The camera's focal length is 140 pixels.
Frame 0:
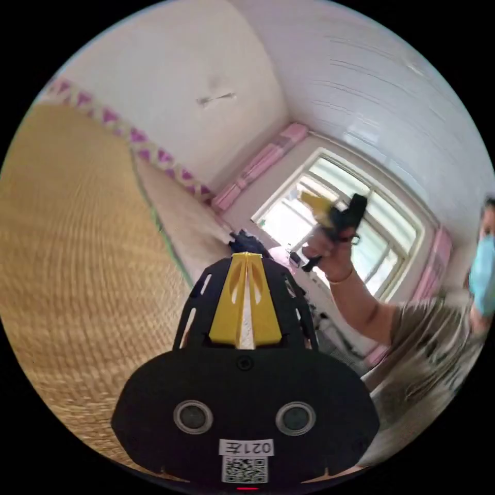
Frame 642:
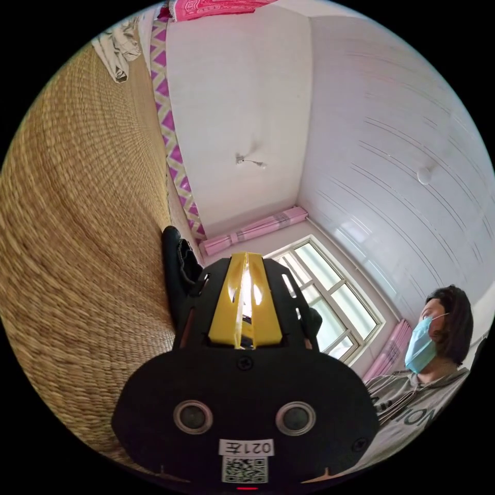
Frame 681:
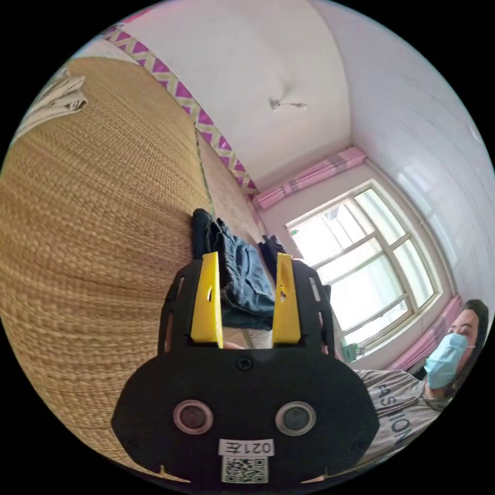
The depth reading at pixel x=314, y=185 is 2.61 meters.
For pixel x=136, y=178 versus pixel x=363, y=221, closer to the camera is pixel x=136, y=178.
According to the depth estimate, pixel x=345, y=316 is 1.91 meters from the camera.
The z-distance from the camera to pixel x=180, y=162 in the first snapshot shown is 1.88 meters.
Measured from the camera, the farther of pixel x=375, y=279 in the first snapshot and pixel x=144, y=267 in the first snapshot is pixel x=375, y=279 in the first snapshot.
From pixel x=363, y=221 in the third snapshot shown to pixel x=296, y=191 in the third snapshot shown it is 1.48 meters.
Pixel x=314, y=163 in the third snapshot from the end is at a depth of 2.54 meters.
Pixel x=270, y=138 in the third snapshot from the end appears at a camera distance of 2.58 meters.
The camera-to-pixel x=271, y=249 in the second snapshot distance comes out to 3.11 meters.
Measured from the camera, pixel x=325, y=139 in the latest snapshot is 2.15 meters away.
